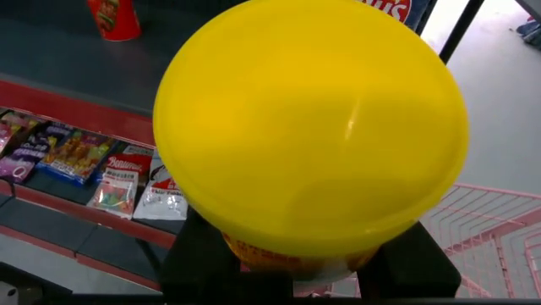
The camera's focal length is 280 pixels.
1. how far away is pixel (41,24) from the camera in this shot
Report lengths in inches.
19.5 in
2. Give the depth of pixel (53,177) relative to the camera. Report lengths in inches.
29.9 in
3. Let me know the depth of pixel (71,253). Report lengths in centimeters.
105.7 cm
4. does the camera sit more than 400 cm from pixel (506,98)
No
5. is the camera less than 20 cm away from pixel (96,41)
No
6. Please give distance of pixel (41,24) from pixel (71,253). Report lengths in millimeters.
904 mm
